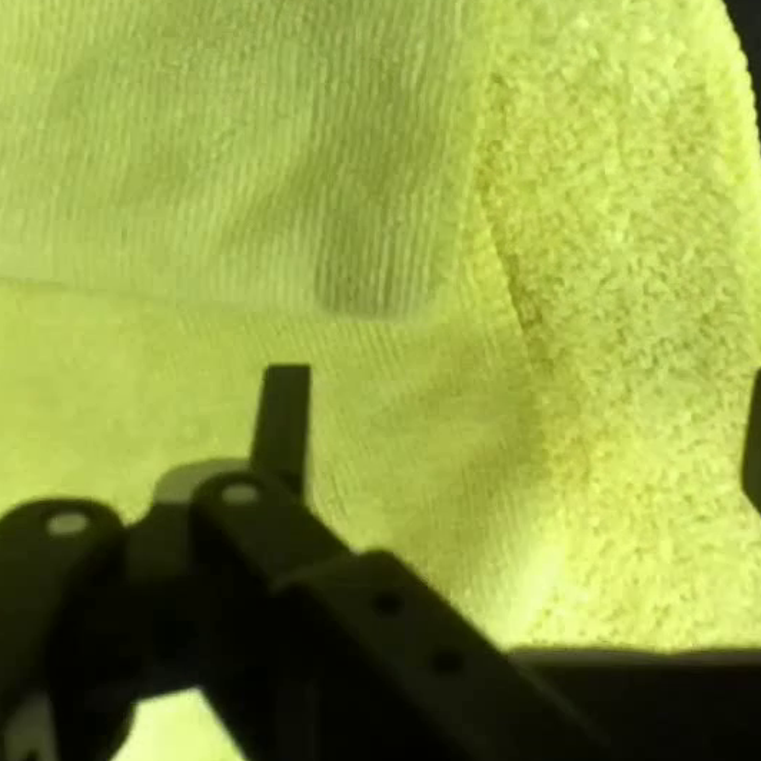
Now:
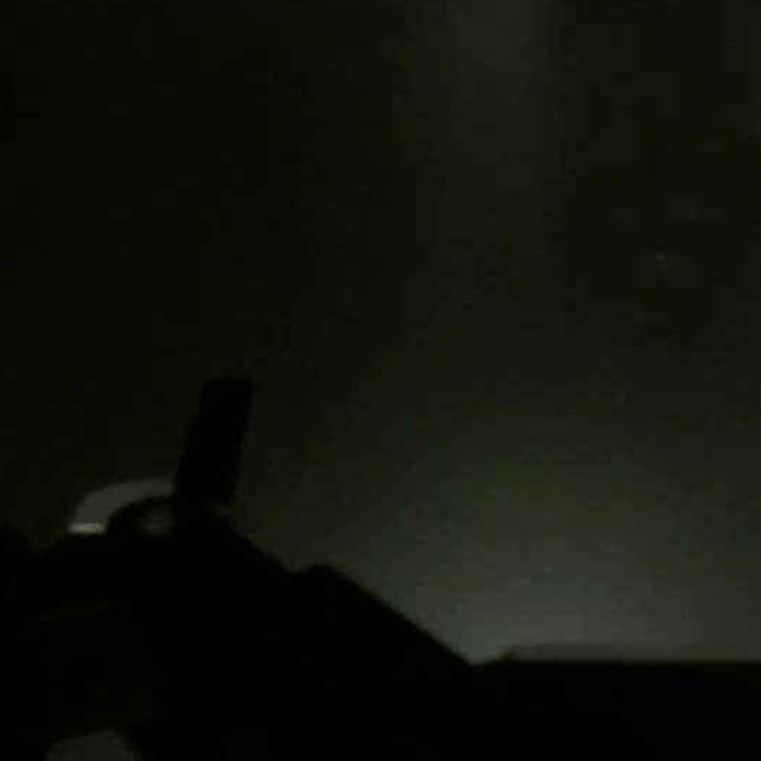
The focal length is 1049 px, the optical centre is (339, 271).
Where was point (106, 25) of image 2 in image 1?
out of view
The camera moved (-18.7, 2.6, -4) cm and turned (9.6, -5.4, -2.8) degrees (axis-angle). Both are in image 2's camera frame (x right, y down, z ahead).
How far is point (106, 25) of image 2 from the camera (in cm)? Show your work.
Match in image 1: out of view, so can't triangulate
Depth by eye ≈ 32.6 cm
